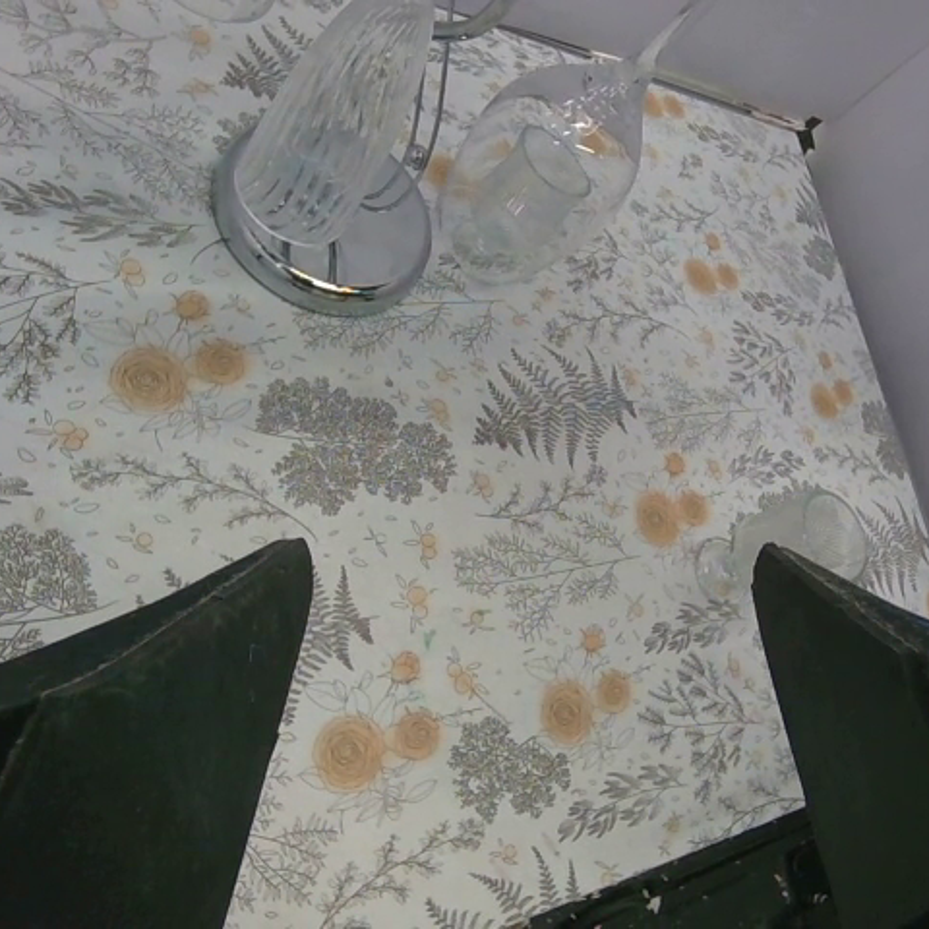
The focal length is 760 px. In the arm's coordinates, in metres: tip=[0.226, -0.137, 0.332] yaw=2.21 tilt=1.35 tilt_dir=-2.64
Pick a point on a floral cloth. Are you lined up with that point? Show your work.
Floral cloth: at (527, 717)
Where the gripper would land if it went straight down: (209, 718)
Gap right in the picture ≈ 0.189 m
Gap up in the picture ≈ 0.015 m
Picture right, in the arm's axes = (cos(yaw), sin(yaw)) = (cos(2.21), sin(2.21)) = (-0.597, 0.803)
Picture up, in the arm's axes = (-sin(yaw), cos(yaw)) = (-0.803, -0.597)
Move = gap right * picture right + gap up * picture up = 0.189 * (-0.597, 0.803) + 0.015 * (-0.803, -0.597) = (-0.125, 0.143) m
Goal = tip + move = (0.226, -0.137) + (-0.125, 0.143) = (0.101, 0.006) m
Distance to move = sqrt((-0.125)^2 + 0.143^2) = 0.190 m
Lined up (within 0.02 m)? 0.190 >= 0.02, so no
